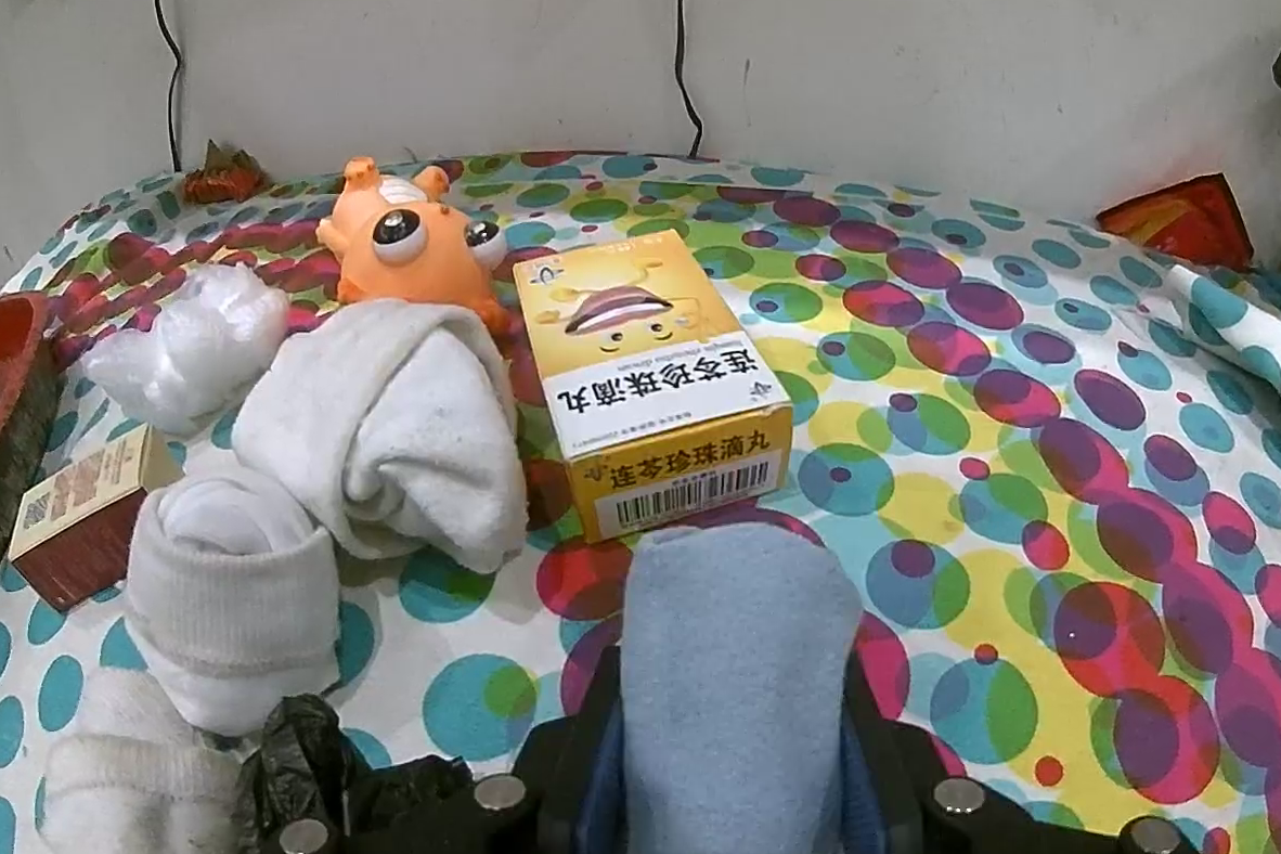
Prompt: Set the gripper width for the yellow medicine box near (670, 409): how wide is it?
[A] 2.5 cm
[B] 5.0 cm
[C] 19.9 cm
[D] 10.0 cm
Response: [B] 5.0 cm

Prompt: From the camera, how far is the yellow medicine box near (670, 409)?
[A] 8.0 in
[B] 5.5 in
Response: [B] 5.5 in

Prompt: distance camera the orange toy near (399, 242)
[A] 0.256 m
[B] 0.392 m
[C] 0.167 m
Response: [C] 0.167 m

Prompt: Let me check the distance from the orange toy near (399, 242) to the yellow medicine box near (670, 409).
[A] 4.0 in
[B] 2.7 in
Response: [A] 4.0 in

